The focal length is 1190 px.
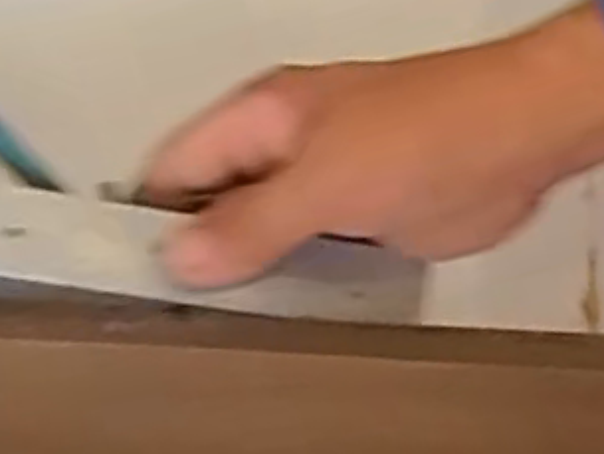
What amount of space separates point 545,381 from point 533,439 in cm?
1.9

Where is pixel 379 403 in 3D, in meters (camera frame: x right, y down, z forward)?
(0.024, 0.054, 0.371)

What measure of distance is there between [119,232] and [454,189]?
111mm

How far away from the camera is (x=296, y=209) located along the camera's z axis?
0.384m

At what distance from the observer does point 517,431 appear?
1.199 feet

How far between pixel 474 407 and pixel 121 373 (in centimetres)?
11.0

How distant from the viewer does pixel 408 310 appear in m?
0.416

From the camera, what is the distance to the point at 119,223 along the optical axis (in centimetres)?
39.7

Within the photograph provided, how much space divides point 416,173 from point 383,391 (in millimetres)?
69

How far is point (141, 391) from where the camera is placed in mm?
374

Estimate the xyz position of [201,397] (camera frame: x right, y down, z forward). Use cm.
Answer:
(-3.1, 5.3, 37.4)

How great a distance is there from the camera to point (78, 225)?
395 mm

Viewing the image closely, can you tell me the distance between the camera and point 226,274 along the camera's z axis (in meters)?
0.395

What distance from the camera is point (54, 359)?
0.377 meters

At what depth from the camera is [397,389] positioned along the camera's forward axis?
1.220 ft

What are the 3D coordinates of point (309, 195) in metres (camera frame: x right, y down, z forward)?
(0.003, -0.010, 0.381)

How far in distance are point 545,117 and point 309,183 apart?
0.253 ft

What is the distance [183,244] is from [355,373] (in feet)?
0.232
